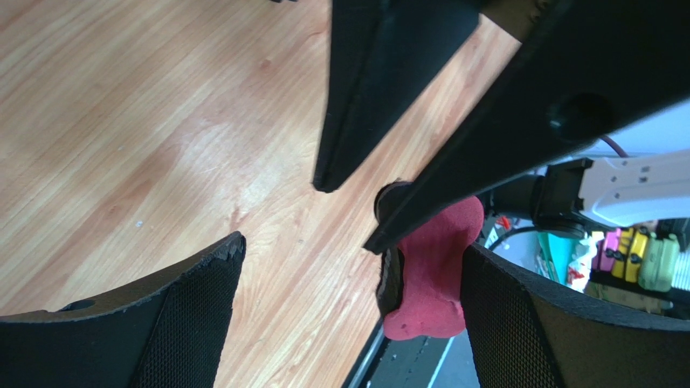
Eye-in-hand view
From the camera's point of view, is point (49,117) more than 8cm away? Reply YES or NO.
YES

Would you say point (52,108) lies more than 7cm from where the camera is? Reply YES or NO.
YES

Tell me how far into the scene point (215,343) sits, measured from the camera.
12.1cm, roughly.

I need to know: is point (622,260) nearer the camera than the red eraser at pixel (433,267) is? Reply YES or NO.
NO

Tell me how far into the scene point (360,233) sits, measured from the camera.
33.9cm or so.

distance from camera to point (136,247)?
Roughly 20.7cm from the viewpoint.

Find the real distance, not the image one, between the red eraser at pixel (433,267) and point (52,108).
About 19.8cm.

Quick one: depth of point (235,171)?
24.3cm from the camera.

